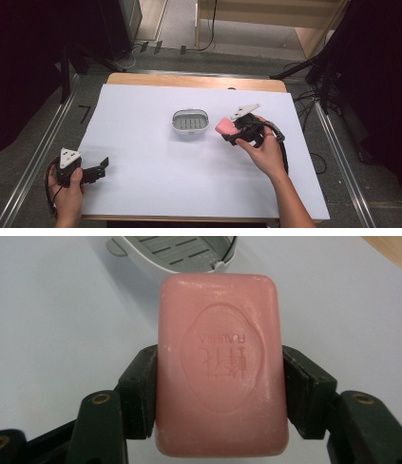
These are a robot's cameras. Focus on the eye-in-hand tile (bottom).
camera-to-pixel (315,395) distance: 63 mm
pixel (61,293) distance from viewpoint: 192 mm
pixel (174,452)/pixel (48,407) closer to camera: pixel (174,452)
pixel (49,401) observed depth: 159 mm
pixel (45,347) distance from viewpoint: 173 mm
